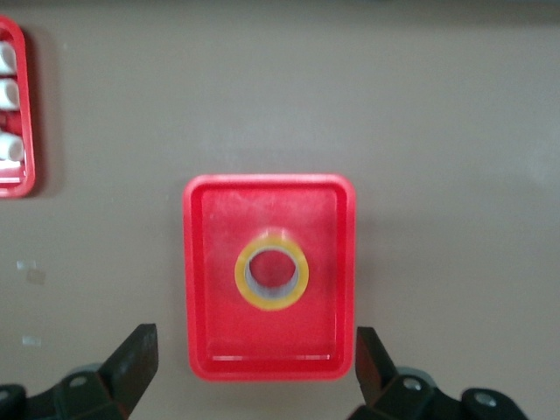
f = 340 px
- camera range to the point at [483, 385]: 57.5 cm.
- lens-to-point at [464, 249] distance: 55.2 cm.
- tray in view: Yep.
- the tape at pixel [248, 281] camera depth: 51.6 cm.
